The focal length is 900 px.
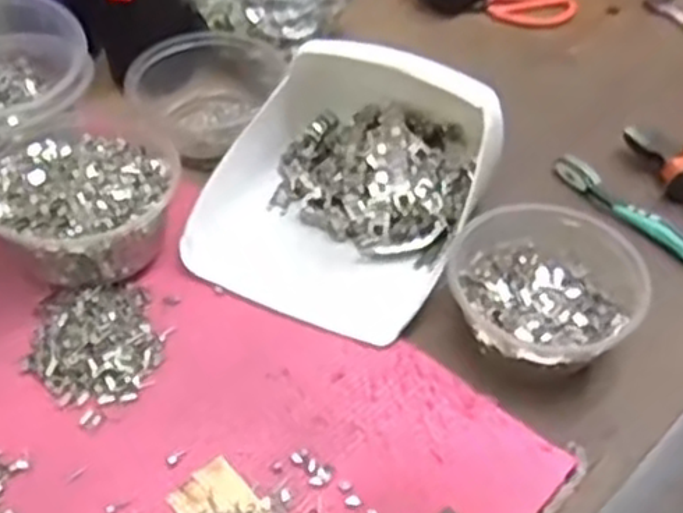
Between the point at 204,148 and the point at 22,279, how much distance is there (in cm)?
15.2

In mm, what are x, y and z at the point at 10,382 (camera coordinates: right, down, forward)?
(-179, 68, 484)

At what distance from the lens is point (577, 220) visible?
0.515 metres

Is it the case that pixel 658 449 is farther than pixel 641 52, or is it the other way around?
pixel 641 52

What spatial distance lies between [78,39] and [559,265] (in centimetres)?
33.3

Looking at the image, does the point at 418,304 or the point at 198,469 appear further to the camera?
the point at 418,304

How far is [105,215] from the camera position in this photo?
502 millimetres

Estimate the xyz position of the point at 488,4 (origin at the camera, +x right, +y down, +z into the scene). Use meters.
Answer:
(0.124, -0.212, 0.768)

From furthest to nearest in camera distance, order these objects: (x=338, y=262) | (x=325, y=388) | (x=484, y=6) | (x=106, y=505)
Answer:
1. (x=484, y=6)
2. (x=338, y=262)
3. (x=325, y=388)
4. (x=106, y=505)

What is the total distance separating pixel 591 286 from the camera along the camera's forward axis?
0.523 m

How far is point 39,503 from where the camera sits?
1.426 ft

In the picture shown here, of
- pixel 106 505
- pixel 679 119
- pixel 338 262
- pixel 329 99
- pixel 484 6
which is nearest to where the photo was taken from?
pixel 106 505

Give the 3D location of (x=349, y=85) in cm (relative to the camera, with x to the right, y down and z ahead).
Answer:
(0.5, -11.6, 61.8)

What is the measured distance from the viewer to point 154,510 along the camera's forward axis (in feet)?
1.423

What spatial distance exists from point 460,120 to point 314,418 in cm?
23.3

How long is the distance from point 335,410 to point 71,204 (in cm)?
18.6

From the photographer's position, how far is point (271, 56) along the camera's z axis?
2.091 ft

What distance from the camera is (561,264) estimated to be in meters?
0.530

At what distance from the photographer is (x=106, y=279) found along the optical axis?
1.709 feet

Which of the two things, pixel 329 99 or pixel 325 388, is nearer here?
pixel 325 388

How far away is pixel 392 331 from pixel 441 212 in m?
0.104

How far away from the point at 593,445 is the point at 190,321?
9.10 inches

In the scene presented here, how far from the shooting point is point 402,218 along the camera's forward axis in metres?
0.561
